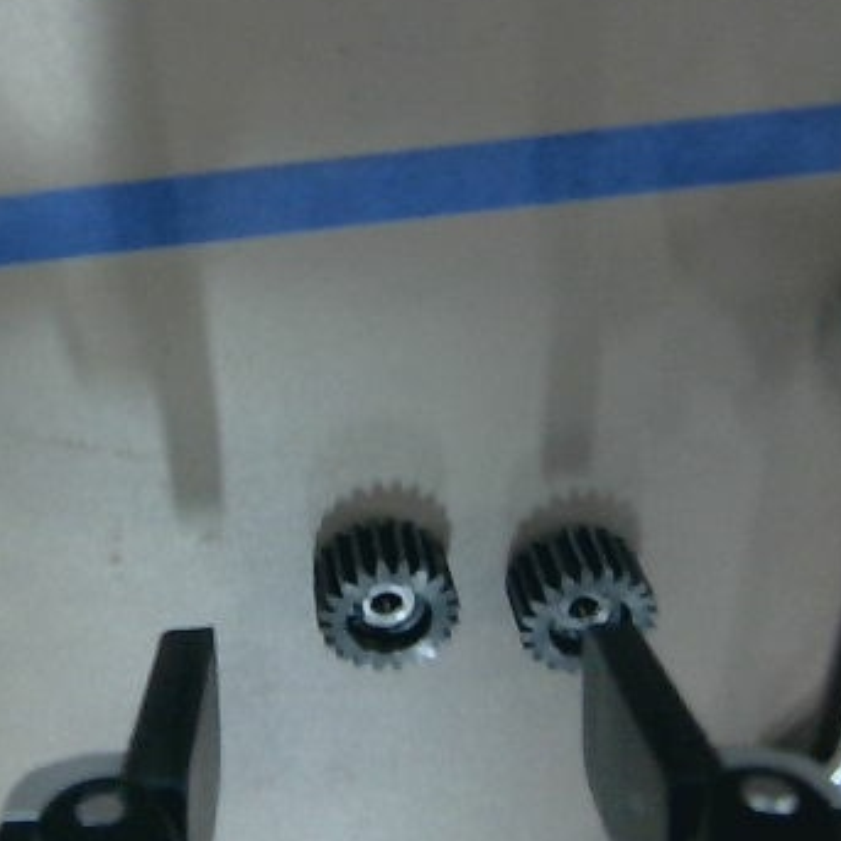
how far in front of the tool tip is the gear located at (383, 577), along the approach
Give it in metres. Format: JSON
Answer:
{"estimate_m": 0.012}
